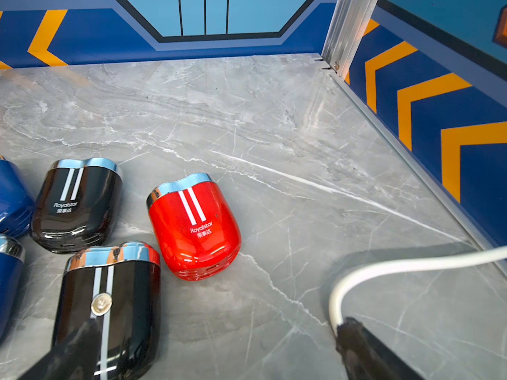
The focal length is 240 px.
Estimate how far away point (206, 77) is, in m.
0.34
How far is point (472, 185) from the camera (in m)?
0.26
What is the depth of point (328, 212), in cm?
20.7
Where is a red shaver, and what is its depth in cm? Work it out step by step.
Location: (193, 225)
Edges: (157, 239), (232, 215)
Size in pixels = √((232 - 157)² + (239 - 215)²) = 79 px
Real size ≈ 5.3 cm
Depth = focal length × real size / size in pixels = 240 × 5.3 / 79 = 16.1 cm
